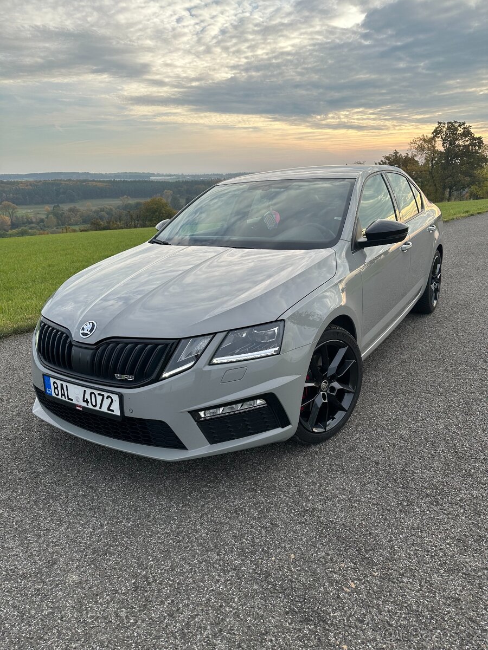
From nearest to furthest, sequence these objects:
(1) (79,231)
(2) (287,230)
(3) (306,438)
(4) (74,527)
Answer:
(4) (74,527) < (3) (306,438) < (2) (287,230) < (1) (79,231)

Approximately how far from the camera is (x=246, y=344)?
2.30 metres

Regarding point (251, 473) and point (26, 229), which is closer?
point (251, 473)

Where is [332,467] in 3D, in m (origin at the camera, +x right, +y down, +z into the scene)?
(0.49, 0.79, 2.62)

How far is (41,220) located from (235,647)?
2167 inches

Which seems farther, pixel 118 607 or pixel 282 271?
pixel 282 271

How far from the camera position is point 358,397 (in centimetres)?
324

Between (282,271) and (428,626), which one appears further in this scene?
(282,271)

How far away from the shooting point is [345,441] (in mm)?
2895

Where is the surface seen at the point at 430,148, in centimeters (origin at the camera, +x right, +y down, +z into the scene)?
(2429, -2302, 6125)

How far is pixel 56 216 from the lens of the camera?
5131 centimetres

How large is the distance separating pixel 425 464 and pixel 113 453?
5.96ft

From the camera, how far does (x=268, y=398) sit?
235 centimetres

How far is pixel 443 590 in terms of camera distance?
180cm

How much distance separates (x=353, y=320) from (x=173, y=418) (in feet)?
4.59

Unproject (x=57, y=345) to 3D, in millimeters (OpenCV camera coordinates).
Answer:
(-1025, 115, 2592)

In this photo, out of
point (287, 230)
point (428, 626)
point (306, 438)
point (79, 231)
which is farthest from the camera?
point (79, 231)

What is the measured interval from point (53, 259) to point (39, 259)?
637mm

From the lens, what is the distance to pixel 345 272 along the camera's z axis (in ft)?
9.71

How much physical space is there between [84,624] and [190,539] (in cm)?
55

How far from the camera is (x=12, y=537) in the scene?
2207 mm

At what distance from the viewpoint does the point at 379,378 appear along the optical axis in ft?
12.4

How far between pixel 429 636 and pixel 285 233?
2422mm
